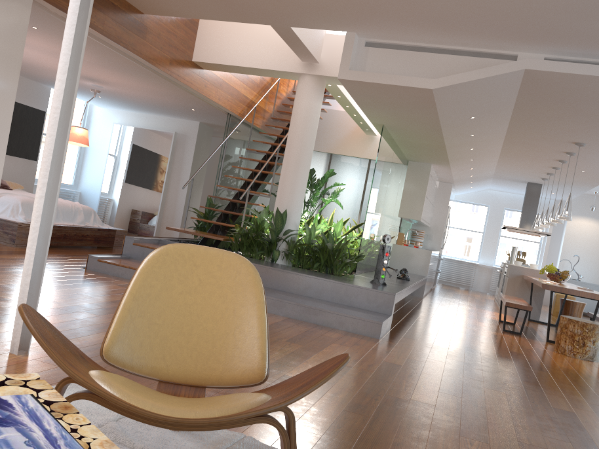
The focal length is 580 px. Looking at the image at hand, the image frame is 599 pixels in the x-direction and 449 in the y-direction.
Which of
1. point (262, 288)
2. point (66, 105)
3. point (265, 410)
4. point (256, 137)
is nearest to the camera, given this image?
point (265, 410)

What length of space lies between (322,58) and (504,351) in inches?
147

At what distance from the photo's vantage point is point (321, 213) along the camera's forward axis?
36.4ft

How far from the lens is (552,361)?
5.66 meters

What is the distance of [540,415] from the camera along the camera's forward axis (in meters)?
3.53

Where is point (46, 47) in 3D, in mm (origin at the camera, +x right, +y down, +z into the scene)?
(-2958, -2069, 6827)

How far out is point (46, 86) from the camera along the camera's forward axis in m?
9.81

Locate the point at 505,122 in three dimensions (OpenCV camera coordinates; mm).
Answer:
(2454, -1220, 6939)

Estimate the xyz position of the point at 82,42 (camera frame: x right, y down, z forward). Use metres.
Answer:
(-1.08, -0.91, 2.91)

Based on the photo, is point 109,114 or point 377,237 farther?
point 109,114

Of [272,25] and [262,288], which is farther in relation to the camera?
[272,25]

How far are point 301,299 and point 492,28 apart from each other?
9.58ft

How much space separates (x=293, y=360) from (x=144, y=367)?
6.37 ft

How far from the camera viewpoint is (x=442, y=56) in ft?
17.4

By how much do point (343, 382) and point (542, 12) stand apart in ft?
9.86

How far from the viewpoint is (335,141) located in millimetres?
10985

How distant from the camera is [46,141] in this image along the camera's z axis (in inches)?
111

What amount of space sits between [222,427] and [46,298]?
309 cm

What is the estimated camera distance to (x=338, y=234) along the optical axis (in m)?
7.67

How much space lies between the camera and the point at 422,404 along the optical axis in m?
3.29

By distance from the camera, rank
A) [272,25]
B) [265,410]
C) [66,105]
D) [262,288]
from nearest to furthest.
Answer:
[265,410], [262,288], [66,105], [272,25]

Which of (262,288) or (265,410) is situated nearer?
(265,410)

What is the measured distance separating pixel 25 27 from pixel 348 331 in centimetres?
366
